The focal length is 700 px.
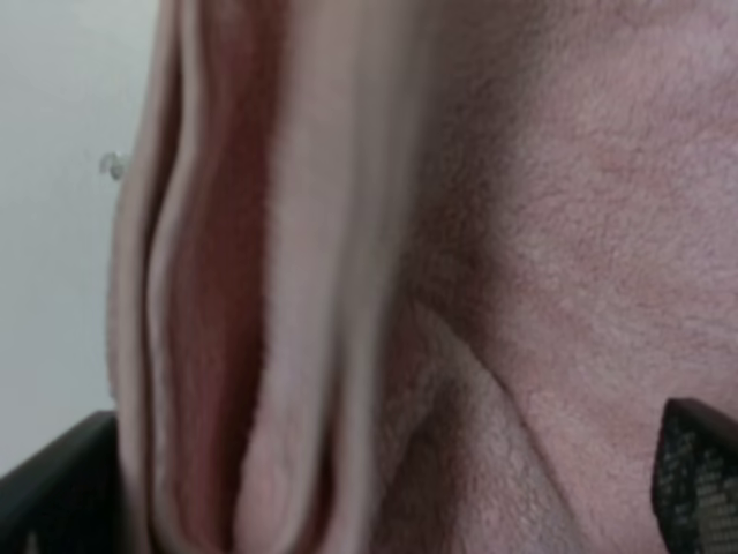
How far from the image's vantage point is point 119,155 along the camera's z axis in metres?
0.211

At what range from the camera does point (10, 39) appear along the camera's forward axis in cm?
20.8

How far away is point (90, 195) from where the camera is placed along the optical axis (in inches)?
8.42

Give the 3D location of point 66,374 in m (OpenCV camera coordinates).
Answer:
(-0.097, 0.030, 0.224)

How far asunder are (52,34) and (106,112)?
0.027 meters

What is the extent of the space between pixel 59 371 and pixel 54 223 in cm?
4.7

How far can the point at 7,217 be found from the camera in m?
0.217

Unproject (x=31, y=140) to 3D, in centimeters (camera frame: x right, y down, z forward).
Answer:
(-10.2, -4.2, 21.3)

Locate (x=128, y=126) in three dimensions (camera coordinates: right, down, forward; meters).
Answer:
(-0.072, -0.045, 0.209)

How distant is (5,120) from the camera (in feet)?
0.697

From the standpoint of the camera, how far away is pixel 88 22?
0.205 metres

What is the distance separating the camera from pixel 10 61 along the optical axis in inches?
8.25

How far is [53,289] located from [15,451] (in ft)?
0.186

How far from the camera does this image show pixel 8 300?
0.728 ft

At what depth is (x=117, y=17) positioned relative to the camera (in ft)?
0.671
